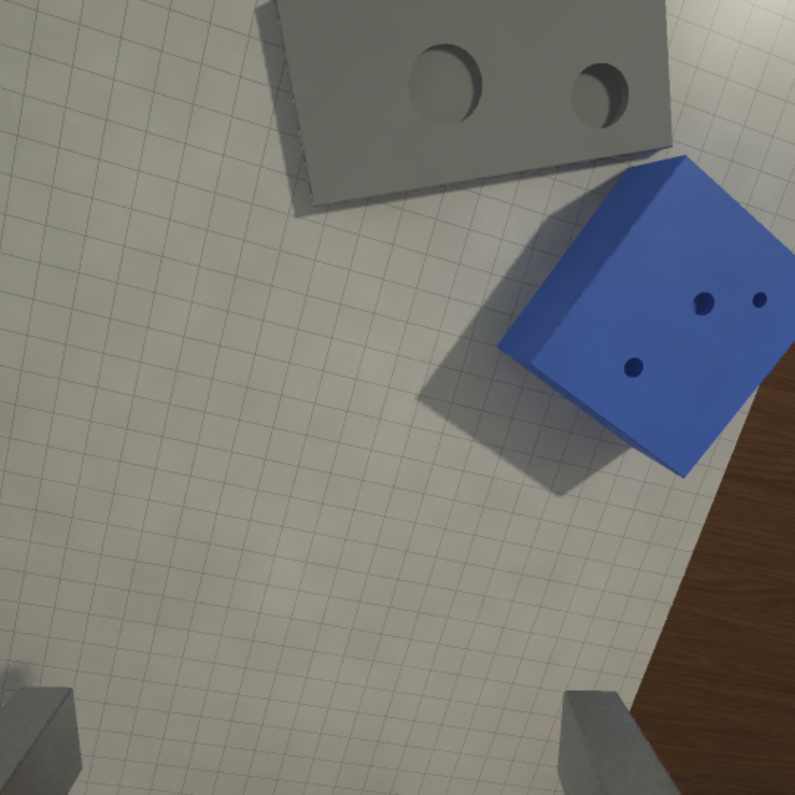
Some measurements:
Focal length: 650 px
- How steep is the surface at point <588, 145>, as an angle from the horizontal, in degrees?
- About 0°.
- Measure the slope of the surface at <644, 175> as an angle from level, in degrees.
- About 90°.
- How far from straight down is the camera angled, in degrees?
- About 16°.
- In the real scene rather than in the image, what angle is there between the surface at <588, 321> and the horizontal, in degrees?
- About 0°.
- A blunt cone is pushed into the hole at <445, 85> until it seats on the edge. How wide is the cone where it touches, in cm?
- About 3 centimetres.
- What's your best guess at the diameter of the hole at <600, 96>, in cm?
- About 2 centimetres.
